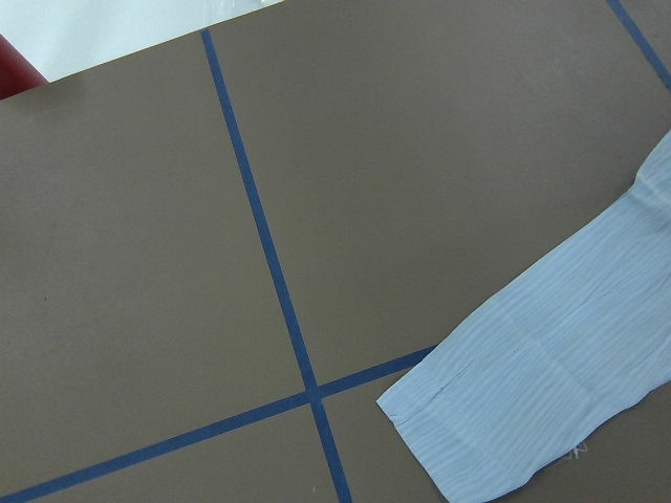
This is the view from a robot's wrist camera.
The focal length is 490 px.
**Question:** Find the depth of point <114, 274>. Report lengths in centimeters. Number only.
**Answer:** 45.0

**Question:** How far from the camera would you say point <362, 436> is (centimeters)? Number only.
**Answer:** 38.4

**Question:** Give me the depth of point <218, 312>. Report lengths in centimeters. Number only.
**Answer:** 42.8

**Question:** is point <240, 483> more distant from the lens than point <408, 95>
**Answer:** no

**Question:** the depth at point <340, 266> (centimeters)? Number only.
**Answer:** 42.9

